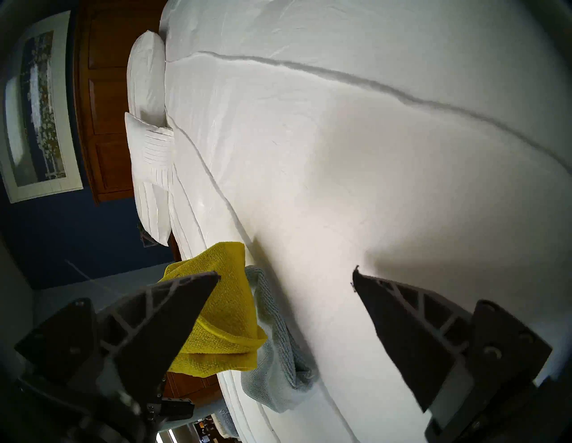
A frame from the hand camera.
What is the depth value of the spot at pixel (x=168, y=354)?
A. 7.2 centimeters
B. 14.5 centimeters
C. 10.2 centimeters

A. 7.2 centimeters

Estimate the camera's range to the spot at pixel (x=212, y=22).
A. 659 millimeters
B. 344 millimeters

B. 344 millimeters

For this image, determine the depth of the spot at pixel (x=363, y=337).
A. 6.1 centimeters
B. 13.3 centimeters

B. 13.3 centimeters

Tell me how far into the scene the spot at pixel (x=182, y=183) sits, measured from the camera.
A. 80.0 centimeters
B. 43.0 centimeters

A. 80.0 centimeters

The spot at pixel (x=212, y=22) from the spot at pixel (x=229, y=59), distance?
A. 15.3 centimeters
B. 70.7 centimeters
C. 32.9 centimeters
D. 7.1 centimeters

A. 15.3 centimeters

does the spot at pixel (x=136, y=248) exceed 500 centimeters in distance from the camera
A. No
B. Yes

A. No

